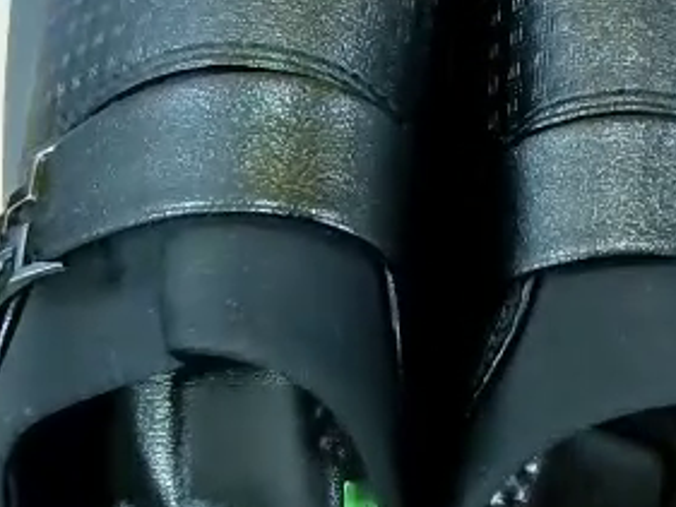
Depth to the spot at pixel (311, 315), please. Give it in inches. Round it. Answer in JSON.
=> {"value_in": 4}
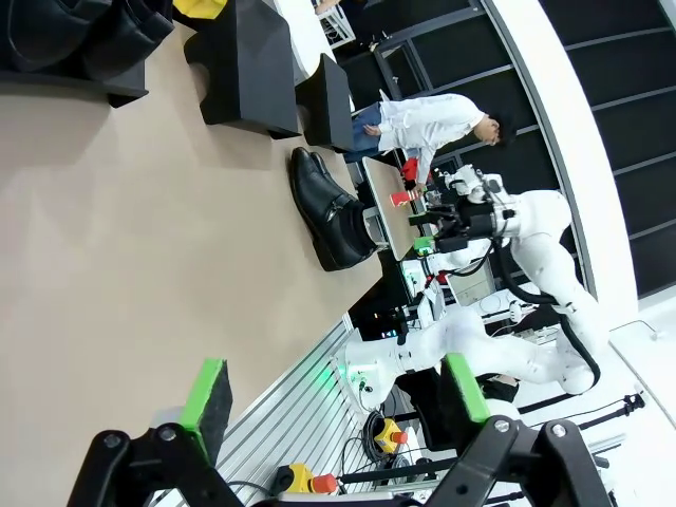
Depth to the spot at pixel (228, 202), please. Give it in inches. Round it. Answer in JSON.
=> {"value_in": 21}
